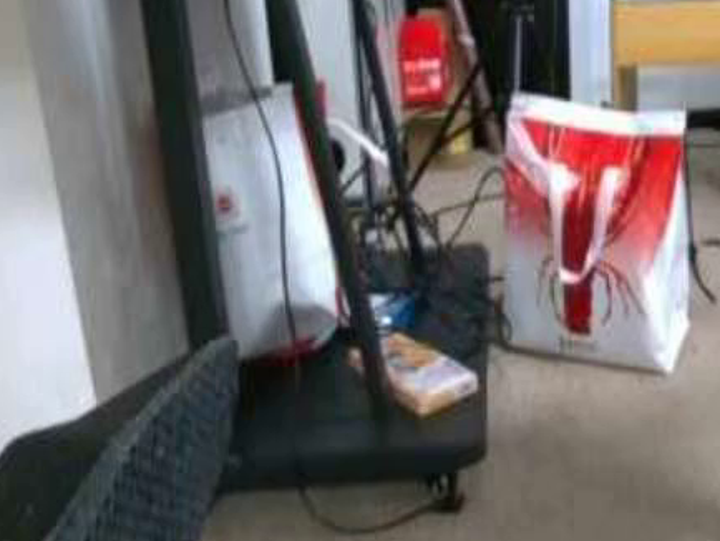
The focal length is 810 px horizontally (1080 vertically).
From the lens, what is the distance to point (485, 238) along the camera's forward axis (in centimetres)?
185.6

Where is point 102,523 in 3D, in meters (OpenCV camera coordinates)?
(-0.026, 0.020, 0.089)

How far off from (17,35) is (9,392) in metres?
0.296

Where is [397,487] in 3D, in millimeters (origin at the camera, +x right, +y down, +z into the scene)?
(52, 213, 1057)

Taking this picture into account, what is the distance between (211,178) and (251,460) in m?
0.276

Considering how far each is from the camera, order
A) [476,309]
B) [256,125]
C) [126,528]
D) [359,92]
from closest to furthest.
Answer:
1. [126,528]
2. [256,125]
3. [476,309]
4. [359,92]

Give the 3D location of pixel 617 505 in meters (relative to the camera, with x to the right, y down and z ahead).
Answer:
(0.319, 0.218, 0.954)

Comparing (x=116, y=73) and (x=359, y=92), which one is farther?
(x=359, y=92)

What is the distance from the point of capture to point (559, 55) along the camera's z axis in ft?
8.933

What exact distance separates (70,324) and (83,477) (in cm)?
88.8

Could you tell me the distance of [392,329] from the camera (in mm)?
1242

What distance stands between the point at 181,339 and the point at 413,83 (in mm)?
1426

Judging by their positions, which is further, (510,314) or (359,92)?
(359,92)

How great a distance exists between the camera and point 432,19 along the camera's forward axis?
96.36 inches

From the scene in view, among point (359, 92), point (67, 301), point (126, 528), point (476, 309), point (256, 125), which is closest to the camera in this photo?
point (126, 528)

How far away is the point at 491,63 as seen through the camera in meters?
2.730

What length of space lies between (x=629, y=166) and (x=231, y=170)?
0.574 m

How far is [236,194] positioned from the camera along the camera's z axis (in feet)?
3.582

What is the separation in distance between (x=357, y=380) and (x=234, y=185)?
0.256m

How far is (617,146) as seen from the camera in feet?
3.911

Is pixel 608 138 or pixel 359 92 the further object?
pixel 359 92

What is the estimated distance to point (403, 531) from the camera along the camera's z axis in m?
0.977

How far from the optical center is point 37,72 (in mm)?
878
